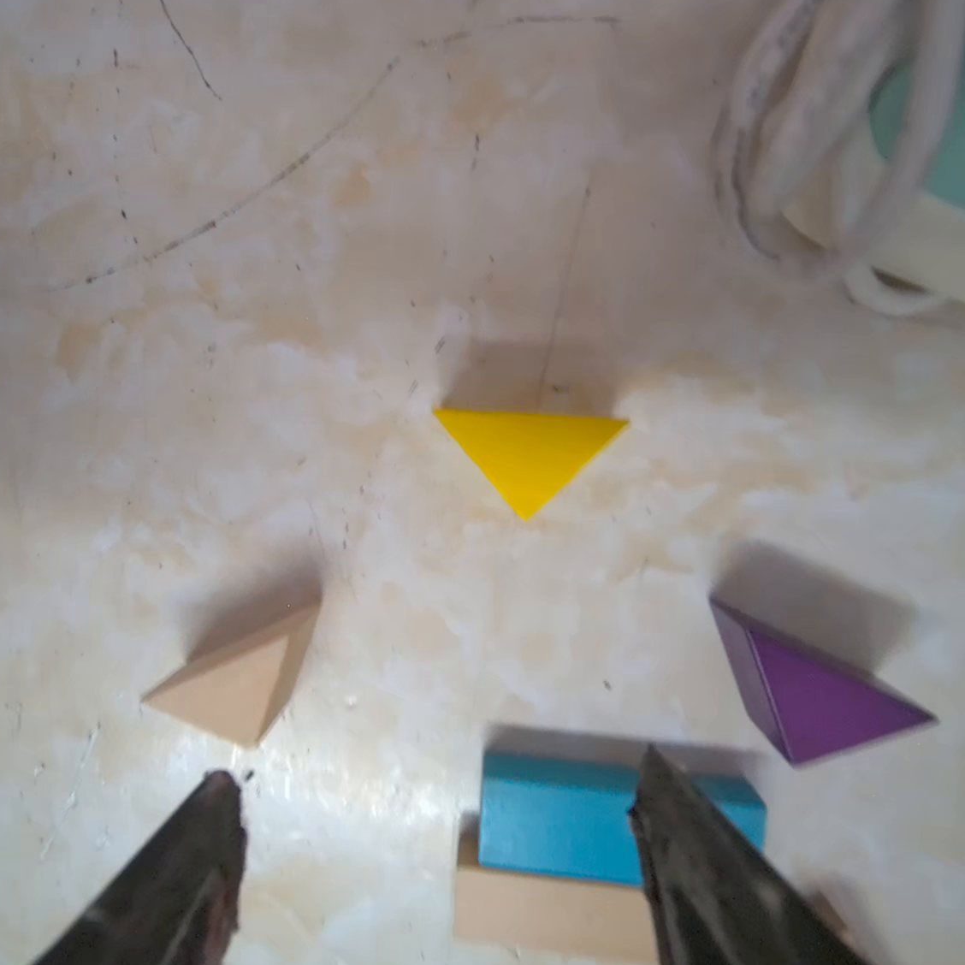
Ignoring left-right and up-down, how far ahead of the fingers along the approach axis is the purple block? No need to be exact. Spell it out. Two inches.
In the left-right direction, how far is the purple block from the fingers? No need to be exact. Spell it out. Right four inches.
